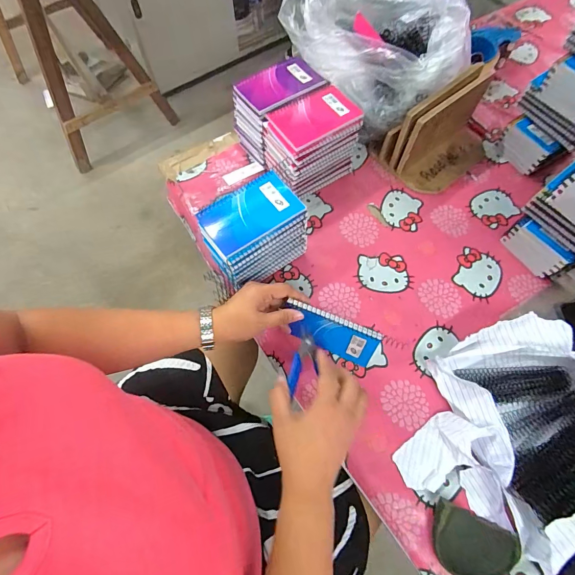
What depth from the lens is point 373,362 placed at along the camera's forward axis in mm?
508

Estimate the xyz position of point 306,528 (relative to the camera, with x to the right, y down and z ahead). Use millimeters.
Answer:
(17, 217, 309)

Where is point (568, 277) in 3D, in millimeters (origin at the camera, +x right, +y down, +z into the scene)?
(458, -17, 562)

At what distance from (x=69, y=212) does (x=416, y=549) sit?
1.648 meters

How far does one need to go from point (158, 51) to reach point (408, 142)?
5.027 feet

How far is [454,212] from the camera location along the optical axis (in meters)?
0.609

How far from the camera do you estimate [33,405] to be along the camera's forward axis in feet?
0.739

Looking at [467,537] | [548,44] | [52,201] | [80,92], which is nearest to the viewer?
[467,537]

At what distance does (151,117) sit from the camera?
5.117ft

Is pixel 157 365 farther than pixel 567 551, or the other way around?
pixel 157 365

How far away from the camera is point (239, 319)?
444mm

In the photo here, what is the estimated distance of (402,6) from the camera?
58.1 cm

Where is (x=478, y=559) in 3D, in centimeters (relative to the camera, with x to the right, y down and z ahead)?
(21.7, 30.9, 38.9)

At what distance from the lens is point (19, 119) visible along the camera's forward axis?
158.3 cm

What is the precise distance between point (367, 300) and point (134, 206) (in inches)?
49.52

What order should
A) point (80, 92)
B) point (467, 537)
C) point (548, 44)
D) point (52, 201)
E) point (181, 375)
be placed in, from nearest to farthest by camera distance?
point (467, 537), point (181, 375), point (548, 44), point (52, 201), point (80, 92)

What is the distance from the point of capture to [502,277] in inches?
21.85

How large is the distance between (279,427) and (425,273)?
1.144ft

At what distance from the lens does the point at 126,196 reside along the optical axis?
4.892 ft

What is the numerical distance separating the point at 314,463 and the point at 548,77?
0.665 metres

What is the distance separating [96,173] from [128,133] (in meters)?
0.238

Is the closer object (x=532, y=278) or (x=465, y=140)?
(x=532, y=278)

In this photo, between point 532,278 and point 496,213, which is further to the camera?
point 496,213
